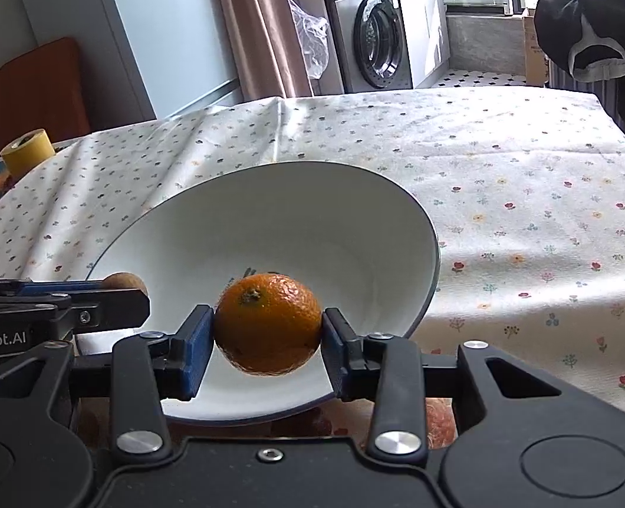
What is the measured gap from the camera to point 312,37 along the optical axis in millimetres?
1413

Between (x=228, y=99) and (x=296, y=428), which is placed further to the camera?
(x=228, y=99)

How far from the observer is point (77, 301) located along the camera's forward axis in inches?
5.98

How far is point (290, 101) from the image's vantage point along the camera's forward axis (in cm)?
52.6

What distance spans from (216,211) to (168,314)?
87mm

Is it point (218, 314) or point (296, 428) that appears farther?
point (296, 428)

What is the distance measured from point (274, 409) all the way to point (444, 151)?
0.918ft

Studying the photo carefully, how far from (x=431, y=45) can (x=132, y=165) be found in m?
2.325

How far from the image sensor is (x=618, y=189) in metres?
0.275

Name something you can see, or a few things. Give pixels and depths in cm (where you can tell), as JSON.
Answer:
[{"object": "kiwi", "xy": [125, 281]}, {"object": "orange", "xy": [268, 322], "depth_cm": 13.0}]

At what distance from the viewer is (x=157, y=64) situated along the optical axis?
100.0 cm

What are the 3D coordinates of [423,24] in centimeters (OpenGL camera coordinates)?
(65.1, 125.8, -216.5)

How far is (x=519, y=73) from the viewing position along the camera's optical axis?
2281 mm

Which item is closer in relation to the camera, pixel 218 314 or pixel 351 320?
pixel 218 314

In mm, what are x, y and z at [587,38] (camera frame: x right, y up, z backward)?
(708, 508, -844)

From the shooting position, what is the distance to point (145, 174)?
1.458 feet

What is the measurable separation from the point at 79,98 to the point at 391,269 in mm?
1077

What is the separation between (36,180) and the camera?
0.489 m
